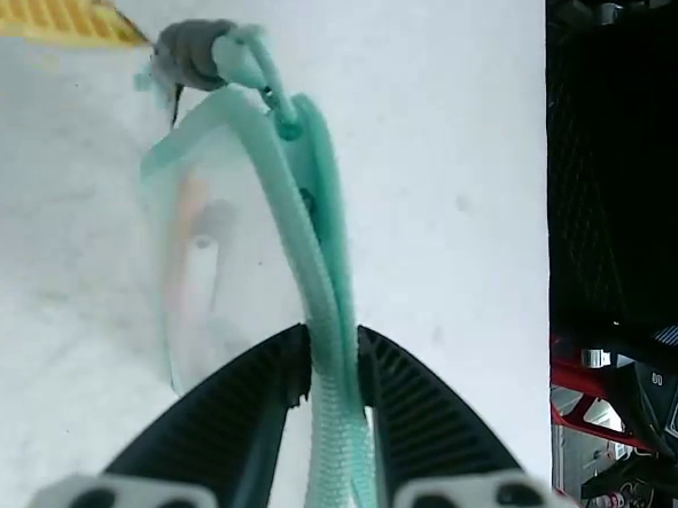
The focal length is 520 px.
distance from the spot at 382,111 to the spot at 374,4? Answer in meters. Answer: 0.067
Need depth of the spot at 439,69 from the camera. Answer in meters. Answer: 0.360
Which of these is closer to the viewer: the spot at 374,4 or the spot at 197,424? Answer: spot at 197,424
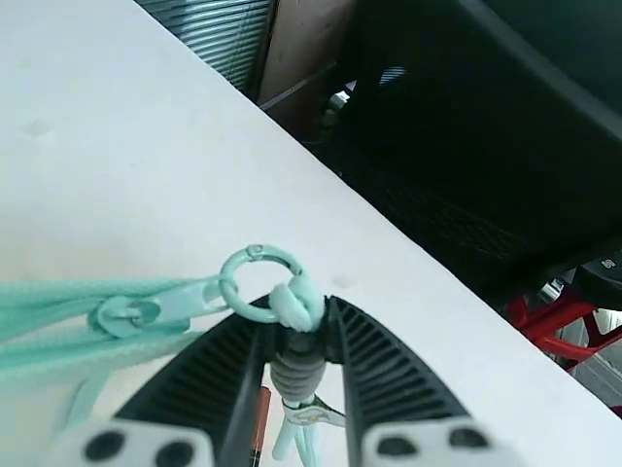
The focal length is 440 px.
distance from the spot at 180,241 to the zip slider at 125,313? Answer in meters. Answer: 0.233
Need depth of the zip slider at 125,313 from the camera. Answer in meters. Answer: 0.113
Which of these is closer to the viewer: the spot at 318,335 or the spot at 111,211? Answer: spot at 318,335
